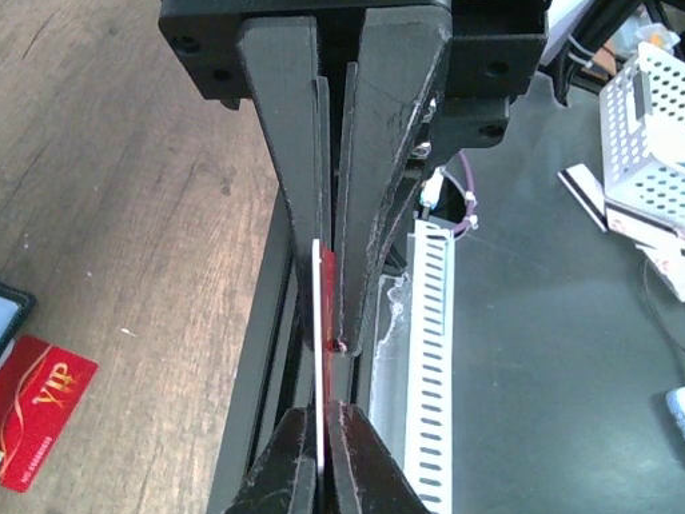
Operator: the point at <195, 12> vs the loose card at <24, 409>, which is further away
Tell me briefly.
Robot: The loose card at <24, 409> is more distant.
Operator: Roughly how far is the loose card at <24, 409> from the point at <616, 7> in the actual scene? Tell me briefly.
Robot: Approximately 652 millimeters.
Operator: What's the camera's distance to the point at <597, 114>? Tell me briefly.
Robot: Maybe 720 millimeters.
Operator: Give the depth of the point at <235, 453> relative to the camera. Tell me briefly.
Robot: 352 millimeters, roughly.
Operator: Work out how far the point at <616, 7> is from the camera's viewpoint. Tell me briefly.
Robot: Roughly 556 millimeters.
Operator: What's the range from the camera to the point at <311, 96>? Tell me briefly.
Robot: The point at <311, 96> sits about 120 millimeters away.
Operator: Which object has the greater depth, the point at <343, 219> or the point at <136, 219>? Tell me briefly.
Robot: It would be the point at <136, 219>.
